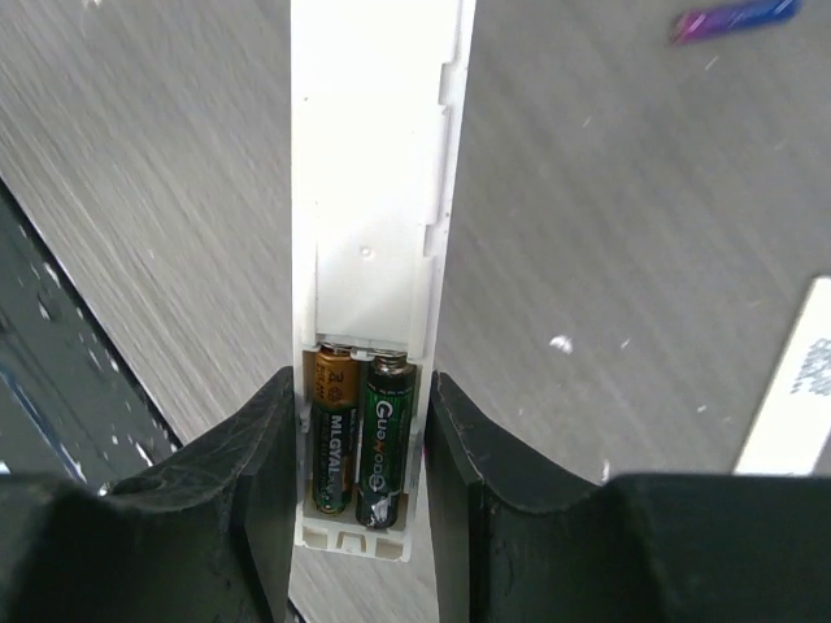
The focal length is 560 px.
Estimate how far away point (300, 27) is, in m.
0.091
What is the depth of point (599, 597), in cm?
4.3
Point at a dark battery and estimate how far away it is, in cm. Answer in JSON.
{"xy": [390, 377], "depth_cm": 11.3}
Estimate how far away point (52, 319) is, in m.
0.298
